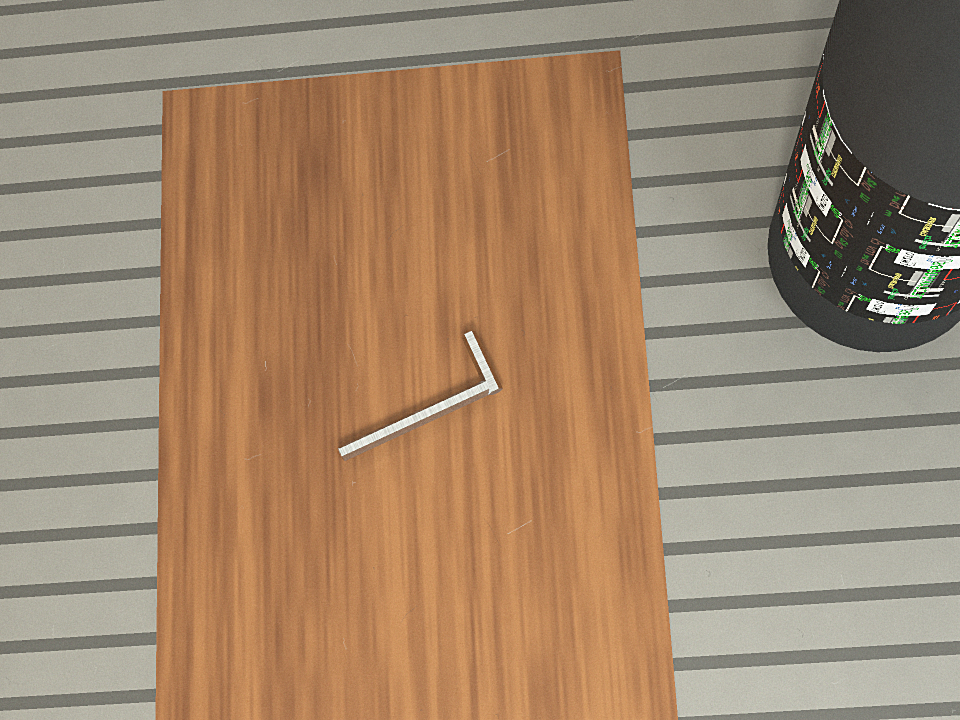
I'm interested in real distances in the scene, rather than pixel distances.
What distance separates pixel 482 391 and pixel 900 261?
0.178 m

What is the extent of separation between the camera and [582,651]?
1.769ft

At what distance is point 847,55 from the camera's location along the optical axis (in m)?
0.390

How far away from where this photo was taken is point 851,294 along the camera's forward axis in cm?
50.8

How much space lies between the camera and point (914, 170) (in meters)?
0.399

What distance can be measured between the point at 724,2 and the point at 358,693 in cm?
33.0

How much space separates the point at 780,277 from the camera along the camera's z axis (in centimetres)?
55.9

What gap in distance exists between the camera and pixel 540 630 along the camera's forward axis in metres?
0.543

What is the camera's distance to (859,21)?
372 mm

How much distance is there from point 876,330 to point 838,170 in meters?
0.115

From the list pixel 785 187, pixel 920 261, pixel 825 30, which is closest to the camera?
pixel 920 261

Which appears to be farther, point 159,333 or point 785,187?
point 159,333

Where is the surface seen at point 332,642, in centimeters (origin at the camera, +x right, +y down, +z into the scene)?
(-5.8, 11.1, 54.9)

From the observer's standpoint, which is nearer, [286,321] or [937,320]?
[937,320]

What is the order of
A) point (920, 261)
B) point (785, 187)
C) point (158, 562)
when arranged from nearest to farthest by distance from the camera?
point (920, 261)
point (785, 187)
point (158, 562)

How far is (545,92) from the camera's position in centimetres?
60.3

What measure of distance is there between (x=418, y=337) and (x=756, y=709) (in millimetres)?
199

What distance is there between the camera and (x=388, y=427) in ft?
1.850

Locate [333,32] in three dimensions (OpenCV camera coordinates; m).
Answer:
(-0.065, -0.146, 0.621)

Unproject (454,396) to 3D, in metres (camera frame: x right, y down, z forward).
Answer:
(-0.010, 0.015, 0.565)

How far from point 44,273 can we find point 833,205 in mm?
336
